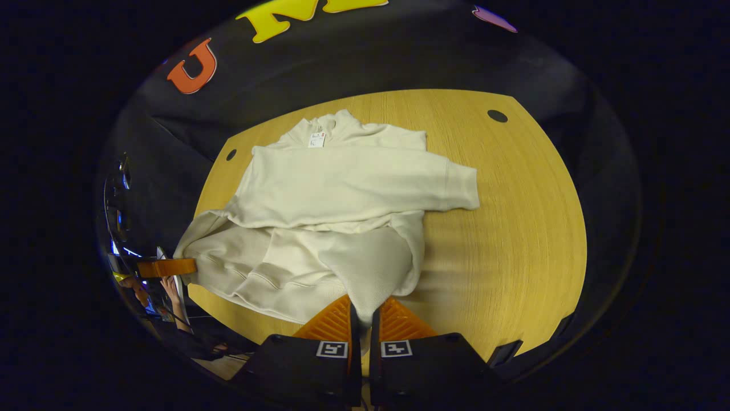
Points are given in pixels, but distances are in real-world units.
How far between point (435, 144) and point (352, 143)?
174 mm

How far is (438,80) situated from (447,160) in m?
0.34

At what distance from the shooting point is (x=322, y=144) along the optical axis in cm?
38.5

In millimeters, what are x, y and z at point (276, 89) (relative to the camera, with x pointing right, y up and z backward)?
(-283, 426, -399)

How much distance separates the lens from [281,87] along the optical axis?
391mm

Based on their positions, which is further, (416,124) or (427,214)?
(416,124)

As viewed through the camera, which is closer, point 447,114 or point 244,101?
point 447,114

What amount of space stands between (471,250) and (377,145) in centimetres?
28.1

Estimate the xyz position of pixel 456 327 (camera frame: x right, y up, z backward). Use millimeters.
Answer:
(138, -205, -200)

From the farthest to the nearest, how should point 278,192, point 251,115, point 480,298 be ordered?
point 251,115
point 278,192
point 480,298

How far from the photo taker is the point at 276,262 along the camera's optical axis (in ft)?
0.89

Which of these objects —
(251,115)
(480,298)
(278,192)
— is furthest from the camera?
(251,115)

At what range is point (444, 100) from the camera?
0.38 meters

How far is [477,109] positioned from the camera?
342 mm

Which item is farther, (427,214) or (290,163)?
(290,163)

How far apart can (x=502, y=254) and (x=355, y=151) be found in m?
0.34

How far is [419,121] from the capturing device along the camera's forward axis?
36.3 cm

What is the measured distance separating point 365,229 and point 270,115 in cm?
59.5

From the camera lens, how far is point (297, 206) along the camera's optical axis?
0.32m

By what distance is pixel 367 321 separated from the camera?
0.11 meters

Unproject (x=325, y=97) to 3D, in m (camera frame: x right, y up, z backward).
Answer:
(-0.131, 0.400, -0.464)

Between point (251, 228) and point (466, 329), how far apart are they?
436 mm

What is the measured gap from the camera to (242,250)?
0.28 m
